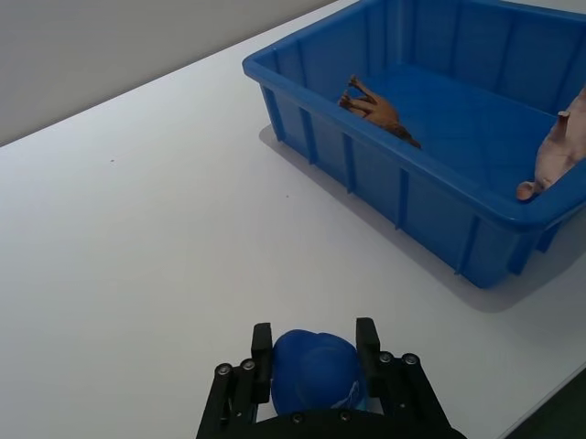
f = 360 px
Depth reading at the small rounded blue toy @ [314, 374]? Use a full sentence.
The small rounded blue toy @ [314, 374] lies at roughly 15.3cm from the camera.
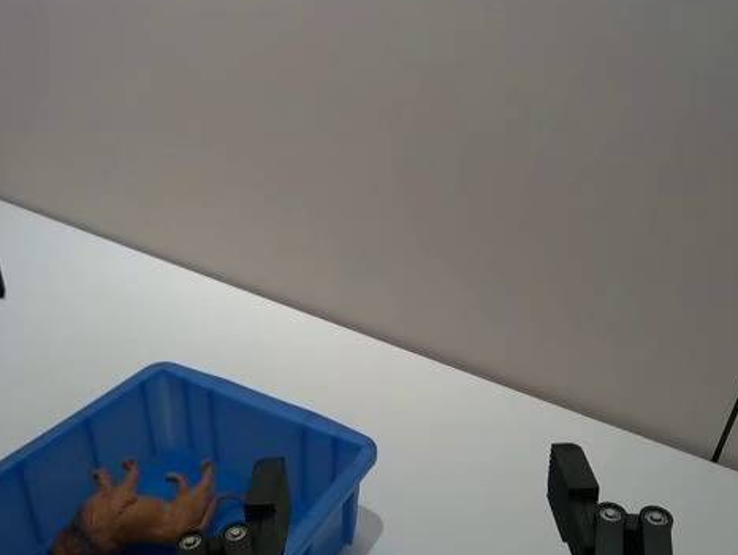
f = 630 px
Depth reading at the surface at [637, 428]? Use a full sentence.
The surface at [637, 428] lies at roughly 51.0cm from the camera.
